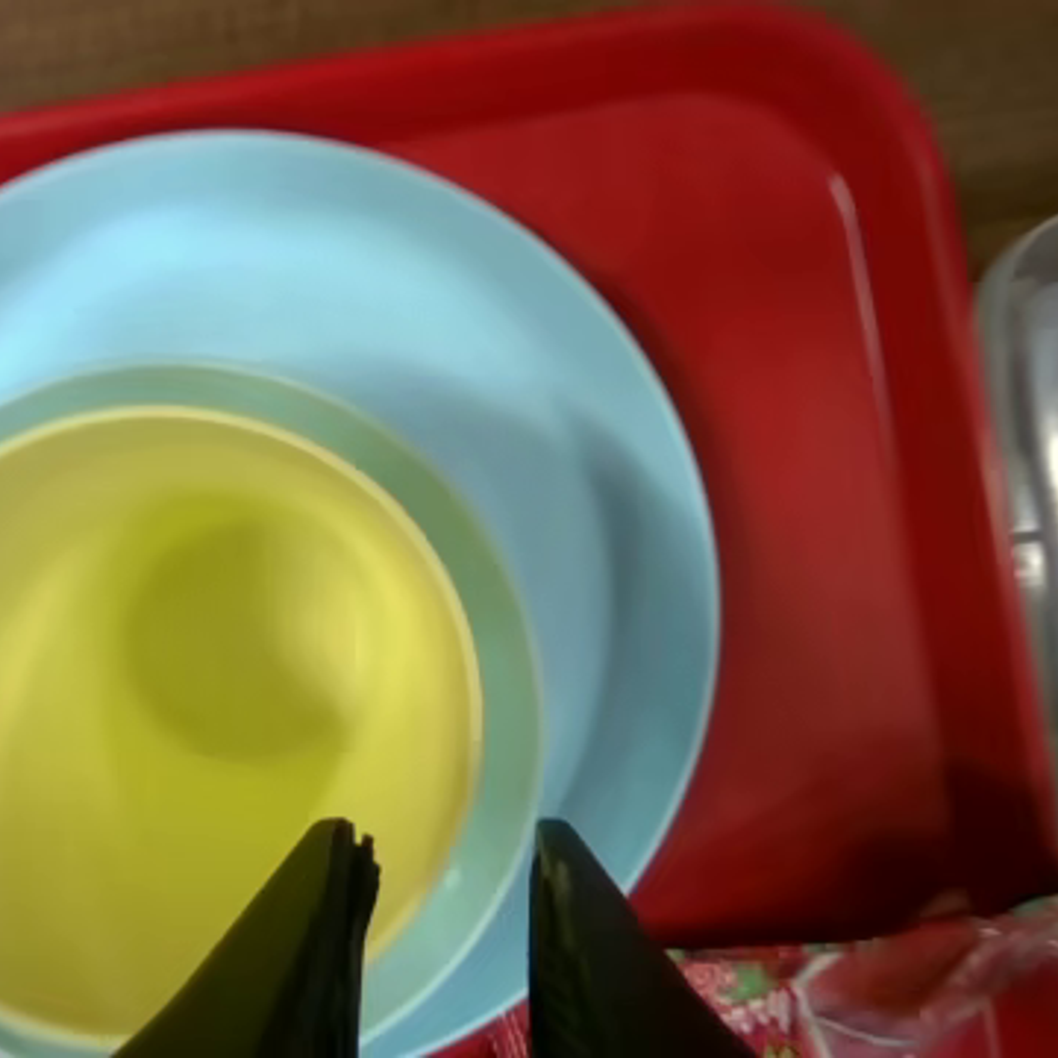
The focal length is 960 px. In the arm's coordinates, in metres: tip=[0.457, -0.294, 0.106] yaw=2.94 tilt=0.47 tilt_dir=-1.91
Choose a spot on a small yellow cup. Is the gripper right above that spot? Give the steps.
Small yellow cup: pixel (151, 650)
Going straight down, the gripper lands at: (411, 692)
Error right in the image ≈ -0.048 m
Error up in the image ≈ 0.013 m
Image right, in the arm's axes = (cos(yaw), sin(yaw)) = (cos(2.94), sin(2.94)) = (-0.980, 0.200)
Image up, in the arm's axes = (-sin(yaw), cos(yaw)) = (-0.200, -0.980)
Move = error right · image right + error up · image up = -0.048 · (-0.980, 0.200) + 0.013 · (-0.200, -0.980) = (0.044, -0.022) m
Goal = tip + move = (0.457, -0.294) + (0.044, -0.022) = (0.501, -0.316) m
Length of the move = √(0.044² + (-0.022)²) = 0.049 m
Lined up (within 0.02 m)? 0.049 ≥ 0.02, so no
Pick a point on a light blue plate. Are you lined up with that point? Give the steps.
Light blue plate: pixel (263, 251)
Going straight down, the gripper lands at: (411, 692)
Error right in the image ≈ -0.031 m
Error up in the image ≈ 0.092 m
Image right, in the arm's axes = (cos(yaw), sin(yaw)) = (cos(2.94), sin(2.94)) = (-0.980, 0.200)
Image up, in the arm's axes = (-sin(yaw), cos(yaw)) = (-0.200, -0.980)
Move = error right · image right + error up · image up = -0.031 · (-0.980, 0.200) + 0.092 · (-0.200, -0.980) = (0.012, -0.096) m
Goal = tip + move = (0.457, -0.294) + (0.012, -0.096) = (0.469, -0.390) m
Length of the move = √(0.012² + (-0.096)²) = 0.097 m
Lined up (within 0.02 m)? 0.097 ≥ 0.02, so no
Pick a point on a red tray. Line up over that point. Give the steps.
Red tray: pixel (695, 136)
Going straight down, the gripper lands at: (411, 692)
Error right in the image ≈ 0.062 m
Error up in the image ≈ 0.123 m
Image right, in the arm's axes = (cos(yaw), sin(yaw)) = (cos(2.94), sin(2.94)) = (-0.980, 0.200)
Image up, in the arm's axes = (-sin(yaw), cos(yaw)) = (-0.200, -0.980)
Move = error right · image right + error up · image up = 0.062 · (-0.980, 0.200) + 0.123 · (-0.200, -0.980) = (-0.085, -0.108) m
Goal = tip + move = (0.457, -0.294) + (-0.085, -0.108) = (0.372, -0.402) m
Length of the move = √((-0.085)² + (-0.108)²) = 0.137 m
Lined up before the move (within 0.02 m)? 0.137 ≥ 0.02, so no
